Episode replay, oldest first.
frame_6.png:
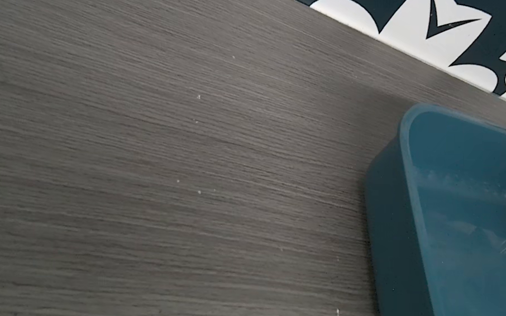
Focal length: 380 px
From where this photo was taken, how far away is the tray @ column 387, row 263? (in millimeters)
248
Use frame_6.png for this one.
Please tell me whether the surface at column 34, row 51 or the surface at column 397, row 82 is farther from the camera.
surface at column 397, row 82
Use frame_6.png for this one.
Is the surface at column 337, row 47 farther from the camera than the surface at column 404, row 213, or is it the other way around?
surface at column 337, row 47
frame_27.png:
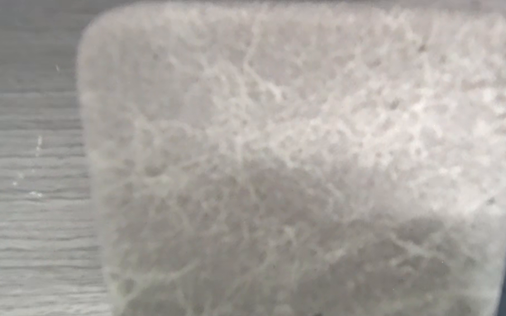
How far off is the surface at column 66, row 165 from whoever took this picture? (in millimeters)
118
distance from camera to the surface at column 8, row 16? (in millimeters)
108
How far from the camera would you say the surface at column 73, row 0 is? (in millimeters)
106
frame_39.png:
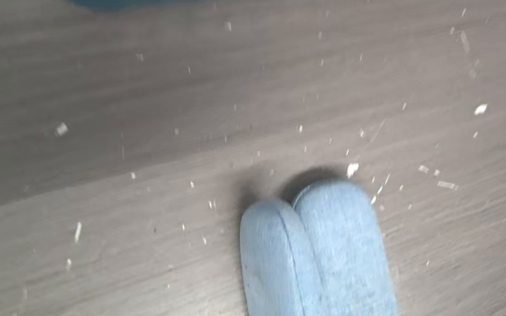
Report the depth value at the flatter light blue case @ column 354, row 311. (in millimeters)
235
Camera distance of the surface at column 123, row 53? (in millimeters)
247
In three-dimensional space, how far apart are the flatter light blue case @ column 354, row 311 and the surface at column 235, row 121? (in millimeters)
142
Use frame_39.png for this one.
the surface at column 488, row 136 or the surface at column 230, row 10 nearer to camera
surface at column 230, row 10
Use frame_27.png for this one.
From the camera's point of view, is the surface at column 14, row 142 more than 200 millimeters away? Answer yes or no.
No
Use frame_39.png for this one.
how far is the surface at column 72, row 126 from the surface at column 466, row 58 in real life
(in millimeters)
312
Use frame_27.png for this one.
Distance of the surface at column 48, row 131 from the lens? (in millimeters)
115
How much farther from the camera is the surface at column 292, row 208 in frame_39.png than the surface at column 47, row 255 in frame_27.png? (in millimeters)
123
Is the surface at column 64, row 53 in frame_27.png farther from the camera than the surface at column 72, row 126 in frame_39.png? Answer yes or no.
No
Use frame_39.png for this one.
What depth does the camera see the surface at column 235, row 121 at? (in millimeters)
261
